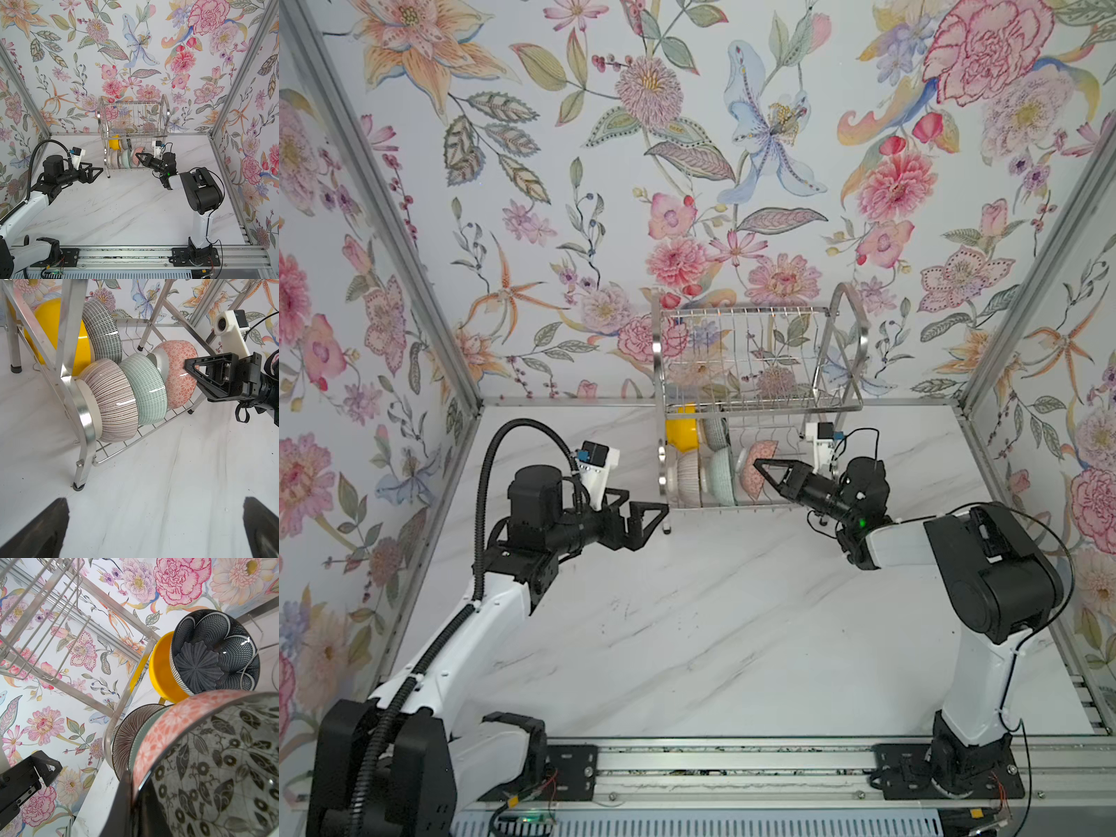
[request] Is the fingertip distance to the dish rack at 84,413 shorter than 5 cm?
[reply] no
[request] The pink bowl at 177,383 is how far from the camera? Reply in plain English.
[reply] The distance between the lens and the pink bowl at 177,383 is 28.1 cm.
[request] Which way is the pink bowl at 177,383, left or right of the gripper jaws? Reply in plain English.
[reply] The pink bowl at 177,383 is positioned to the gripper's right.
